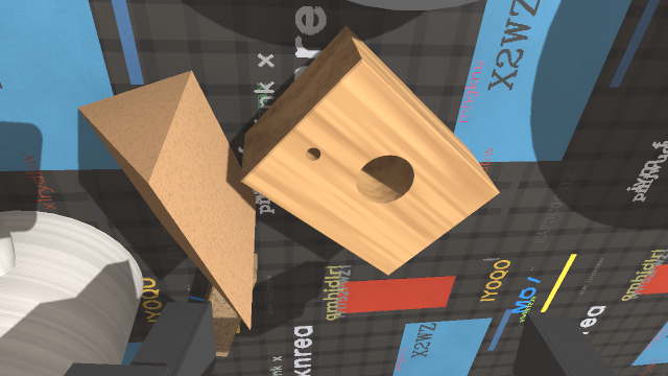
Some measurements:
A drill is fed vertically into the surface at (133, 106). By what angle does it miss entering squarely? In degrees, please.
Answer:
90 degrees
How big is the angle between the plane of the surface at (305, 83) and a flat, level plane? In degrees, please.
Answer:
90 degrees
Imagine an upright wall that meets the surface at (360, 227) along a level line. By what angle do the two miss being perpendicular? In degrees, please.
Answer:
0 degrees
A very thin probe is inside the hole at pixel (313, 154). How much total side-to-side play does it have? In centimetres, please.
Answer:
0.5 cm
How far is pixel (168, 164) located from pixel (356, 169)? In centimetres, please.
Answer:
5.5 cm
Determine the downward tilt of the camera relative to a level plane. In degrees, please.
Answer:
53 degrees
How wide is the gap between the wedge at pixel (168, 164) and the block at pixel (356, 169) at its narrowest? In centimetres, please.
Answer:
0.7 cm
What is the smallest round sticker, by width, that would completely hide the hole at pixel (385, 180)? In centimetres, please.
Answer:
1.9 cm
